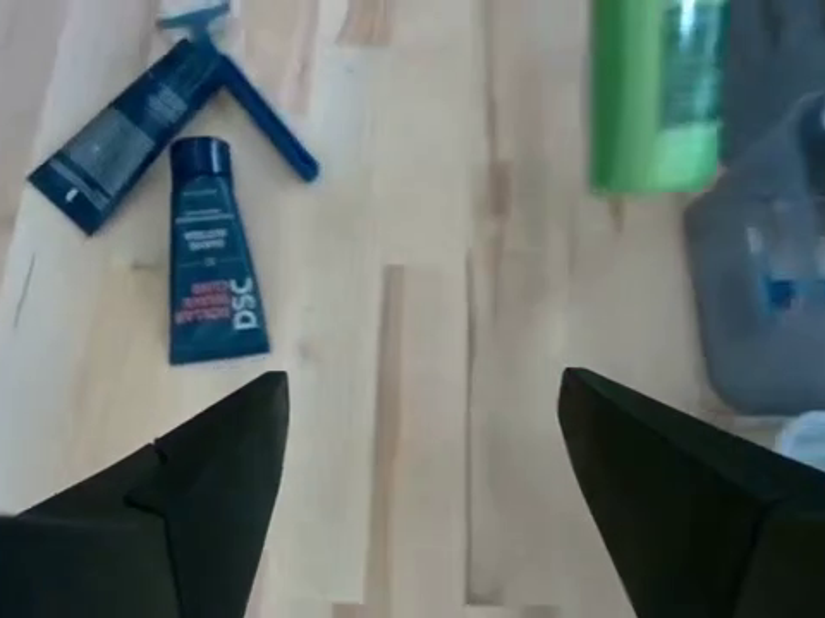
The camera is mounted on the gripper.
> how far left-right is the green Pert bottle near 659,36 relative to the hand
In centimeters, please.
Roughly 6.0 cm to the right.
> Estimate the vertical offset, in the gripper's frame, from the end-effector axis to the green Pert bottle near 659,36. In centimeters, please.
Go 7.0 cm up.
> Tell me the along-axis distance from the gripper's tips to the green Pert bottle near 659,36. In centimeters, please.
6.3 cm or so.
